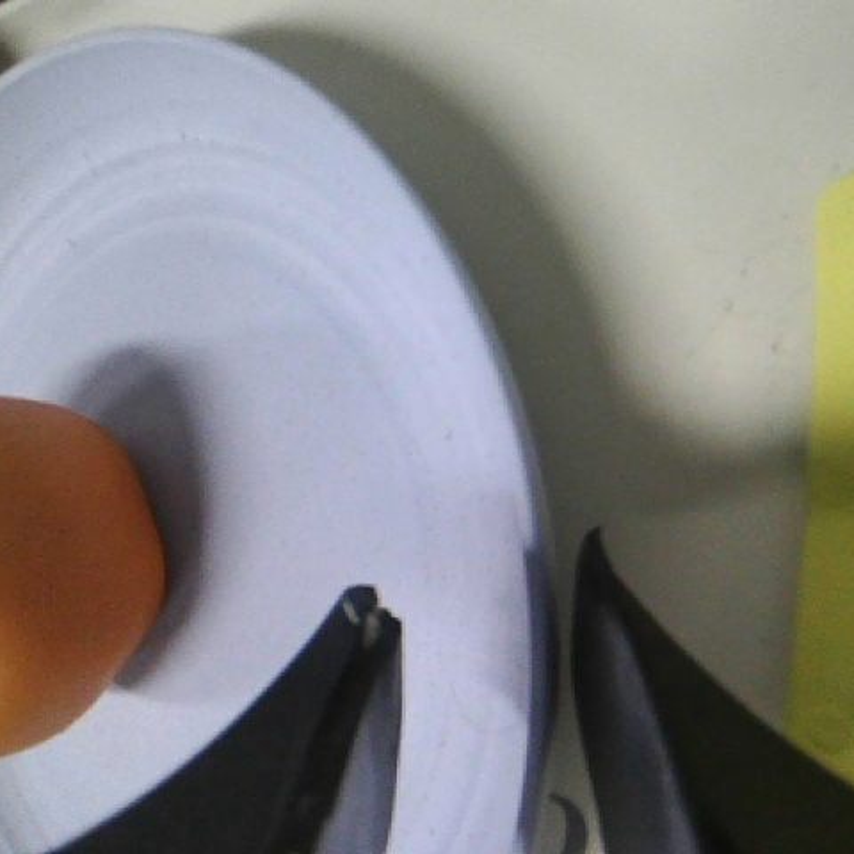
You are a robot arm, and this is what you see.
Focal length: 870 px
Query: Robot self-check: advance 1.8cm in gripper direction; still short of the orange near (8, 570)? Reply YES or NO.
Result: YES.
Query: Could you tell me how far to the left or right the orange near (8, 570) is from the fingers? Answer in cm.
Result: Left by 8cm.
